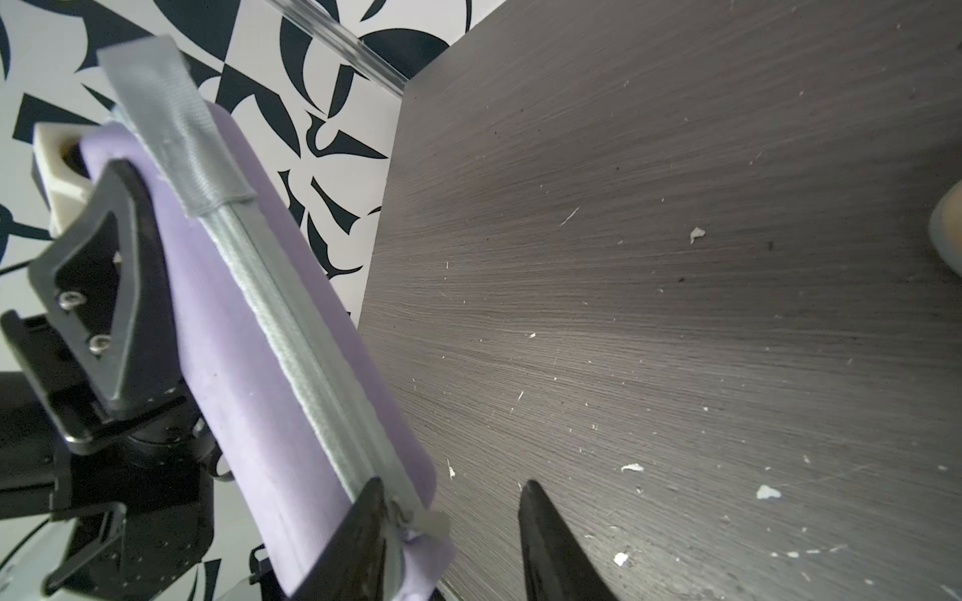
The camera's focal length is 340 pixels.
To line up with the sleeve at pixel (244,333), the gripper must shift left.
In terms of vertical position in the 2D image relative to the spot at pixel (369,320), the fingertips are further down.
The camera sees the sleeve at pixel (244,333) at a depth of 99 mm.
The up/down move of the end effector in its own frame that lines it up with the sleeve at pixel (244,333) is 36 mm up.
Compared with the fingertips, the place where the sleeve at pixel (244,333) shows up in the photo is higher.
